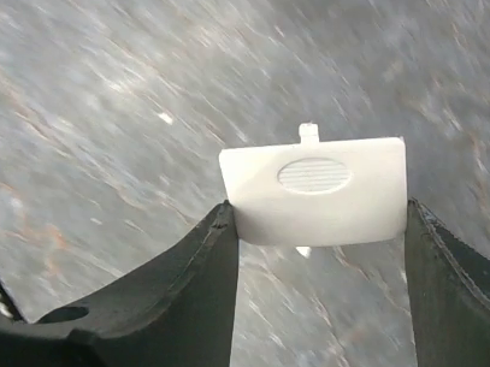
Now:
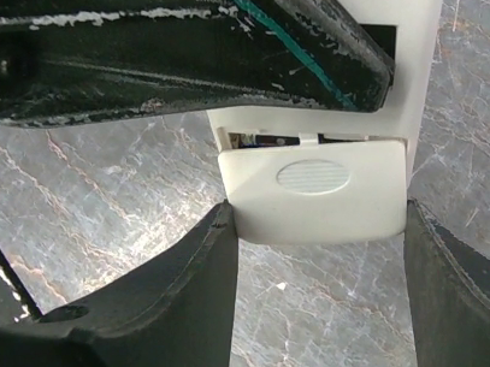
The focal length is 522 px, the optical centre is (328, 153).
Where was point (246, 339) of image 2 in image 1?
[120, 170]
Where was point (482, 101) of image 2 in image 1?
out of view
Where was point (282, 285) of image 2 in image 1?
[166, 117]
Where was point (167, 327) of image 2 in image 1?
on the gripper
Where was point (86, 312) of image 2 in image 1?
on the gripper
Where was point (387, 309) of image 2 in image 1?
hidden
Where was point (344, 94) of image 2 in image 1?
out of view
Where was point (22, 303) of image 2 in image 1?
out of view
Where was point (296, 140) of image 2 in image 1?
moved
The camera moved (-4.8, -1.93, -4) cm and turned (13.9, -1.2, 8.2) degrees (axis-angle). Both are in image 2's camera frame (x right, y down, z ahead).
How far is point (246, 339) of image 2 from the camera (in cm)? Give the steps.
In image 1: (120, 170)
Lens distortion: small
Corrected for the turn = (120, 170) rotated by (-13.9, 1.2, -8.2) degrees = (137, 330)
Disparity in x = 137 - 246 = -109 px
Pixels from centre = 137 - 328 = -191 px
Depth = (focal length · move right - pixels from centre · move ahead) / disparity = (522 · (-4.8) - (-191) · (-4)) / (-109) = (-2505.6 - 764) / (-109) = -3269.6 / (-109) = 30.0 cm
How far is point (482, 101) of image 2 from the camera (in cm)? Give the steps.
In image 1: out of view, so can't triangulate
Depth by eye ≈ 31.8 cm
